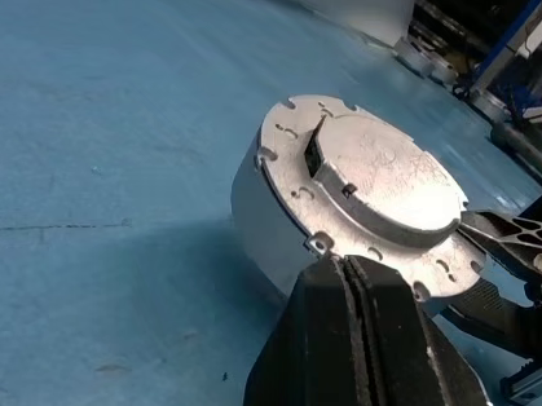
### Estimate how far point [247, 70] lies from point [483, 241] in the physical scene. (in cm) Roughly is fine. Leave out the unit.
29

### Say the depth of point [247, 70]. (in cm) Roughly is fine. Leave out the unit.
42

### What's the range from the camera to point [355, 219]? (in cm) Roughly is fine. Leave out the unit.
14

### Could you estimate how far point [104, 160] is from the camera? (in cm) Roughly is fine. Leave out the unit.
22

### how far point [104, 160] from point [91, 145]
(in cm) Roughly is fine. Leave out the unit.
1

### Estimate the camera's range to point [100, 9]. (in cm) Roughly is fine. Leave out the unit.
34

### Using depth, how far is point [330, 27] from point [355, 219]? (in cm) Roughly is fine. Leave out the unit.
72

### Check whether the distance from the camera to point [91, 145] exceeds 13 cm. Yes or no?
yes

